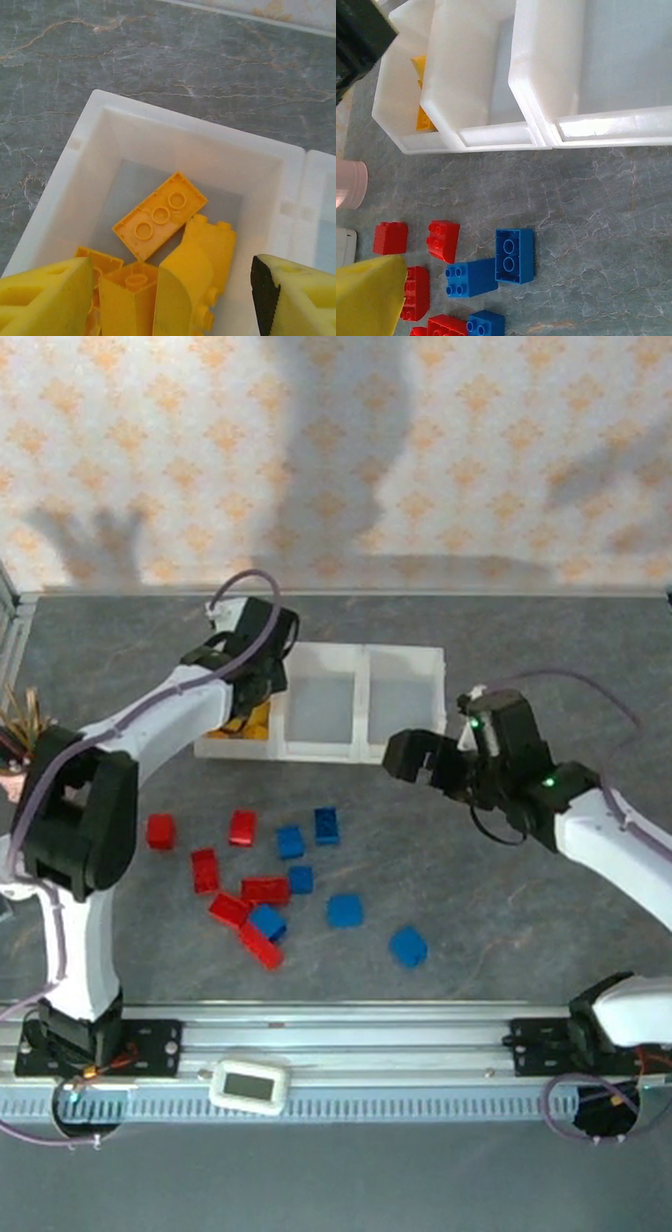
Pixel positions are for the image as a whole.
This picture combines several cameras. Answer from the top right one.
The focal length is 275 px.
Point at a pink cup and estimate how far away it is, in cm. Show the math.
Location: (338, 192)
Endpoints: (343, 159), (343, 208)
Size in the image = 208 - 159 = 49 px
Actual size ≈ 8.6 cm
Depth = focal length × actual size / size in the image = 275 × 8.6 / 49 = 48.3 cm
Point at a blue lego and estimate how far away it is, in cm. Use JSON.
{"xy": [514, 255], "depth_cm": 25.6}
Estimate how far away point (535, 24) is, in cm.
20.4
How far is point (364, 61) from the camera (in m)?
0.21
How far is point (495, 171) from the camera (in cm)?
31.1
